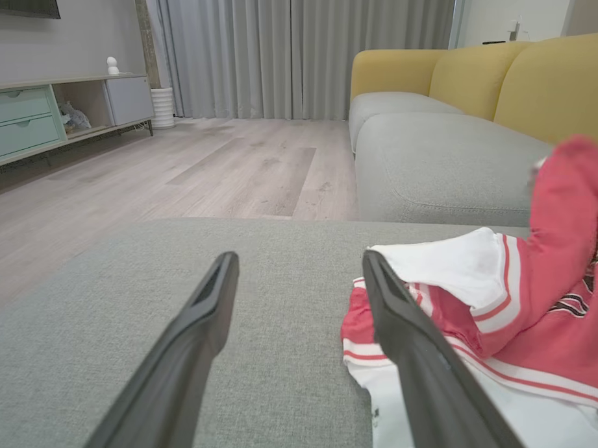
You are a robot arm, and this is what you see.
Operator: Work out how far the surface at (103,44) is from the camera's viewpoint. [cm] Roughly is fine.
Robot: 256 cm
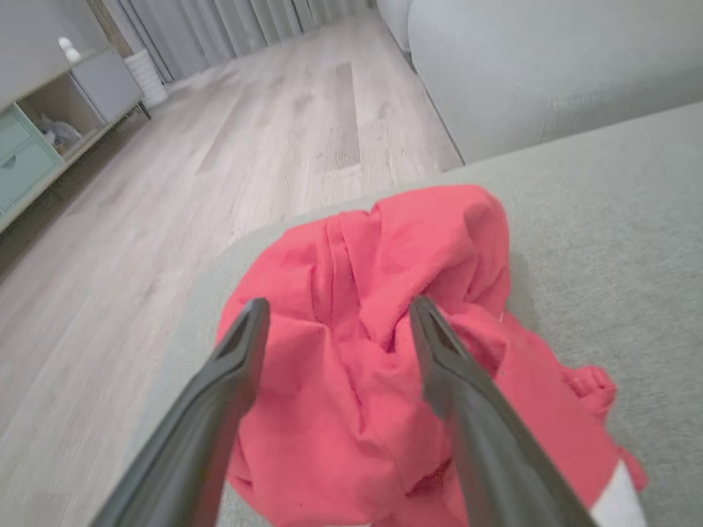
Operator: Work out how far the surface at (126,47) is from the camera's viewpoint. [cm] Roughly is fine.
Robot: 252 cm
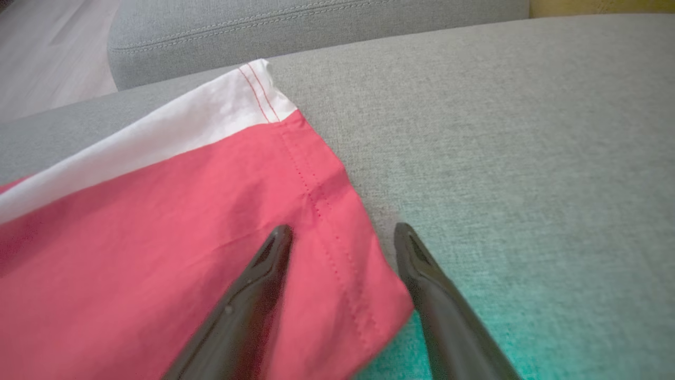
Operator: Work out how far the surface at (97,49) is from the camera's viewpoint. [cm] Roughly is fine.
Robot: 102 cm
